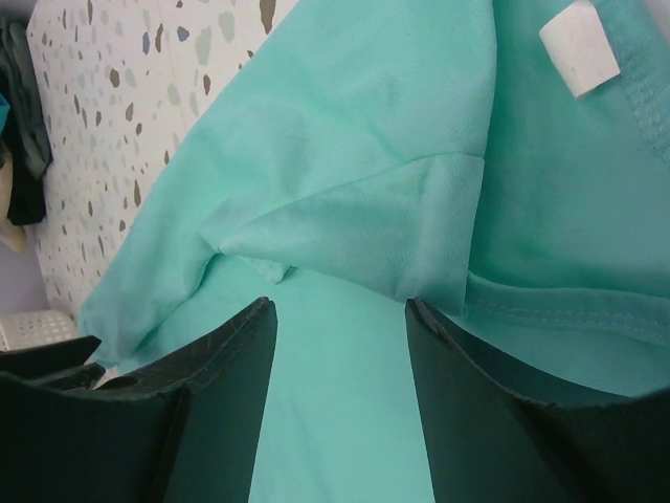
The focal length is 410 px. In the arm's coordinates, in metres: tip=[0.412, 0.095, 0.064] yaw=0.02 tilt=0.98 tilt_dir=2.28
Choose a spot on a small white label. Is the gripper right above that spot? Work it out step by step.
Small white label: at (573, 37)
Where the gripper would land: (379, 295)
Offset right in the picture ≈ 0.061 m
Offset up in the picture ≈ 0.086 m
Picture right, in the arm's axes = (cos(yaw), sin(yaw)) = (cos(0.02), sin(0.02)) = (1.000, 0.020)
Picture up, in the arm's axes = (-sin(yaw), cos(yaw)) = (-0.020, 1.000)
Move = offset right · picture right + offset up · picture up = 0.061 · (1.000, 0.020) + 0.086 · (-0.020, 1.000) = (0.059, 0.087) m
Target = tip + move = (0.412, 0.095) + (0.059, 0.087) = (0.471, 0.182) m
Length of the move = √(0.059² + 0.087²) = 0.105 m
Lined up (within 0.02 m)? 0.105 ≥ 0.02, so no
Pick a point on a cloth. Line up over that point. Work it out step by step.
Cloth: at (336, 161)
Where the gripper would land: (379, 295)
Offset right in the picture ≈ -0.028 m
Offset up in the picture ≈ 0.054 m
Picture right, in the arm's axes = (cos(yaw), sin(yaw)) = (cos(0.02), sin(0.02)) = (1.000, 0.020)
Picture up, in the arm's axes = (-sin(yaw), cos(yaw)) = (-0.020, 1.000)
Move = offset right · picture right + offset up · picture up = -0.028 · (1.000, 0.020) + 0.054 · (-0.020, 1.000) = (-0.029, 0.053) m
Target = tip + move = (0.412, 0.095) + (-0.029, 0.053) = (0.383, 0.148) m
Length of the move = √((-0.029)² + 0.053²) = 0.060 m
Lined up already (within 0.02 m)? 0.060 ≥ 0.02, so no
